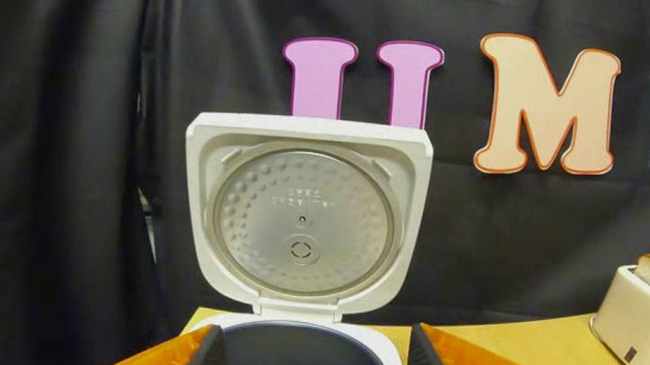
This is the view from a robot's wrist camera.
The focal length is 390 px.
Input: What's the distance between point (x=516, y=337) and the wooden table @ (x=526, y=344) (mm)?
Output: Looks like 33 millimetres.
Input: Not the pixel distance, the real one: how far is point (x=274, y=220) from point (x=391, y=304) (mm)?
Output: 535 millimetres or so.
Input: Which one is more distant from the lens: the wooden table @ (x=526, y=344) or point (x=391, y=304)?
Output: Point (x=391, y=304) is more distant.
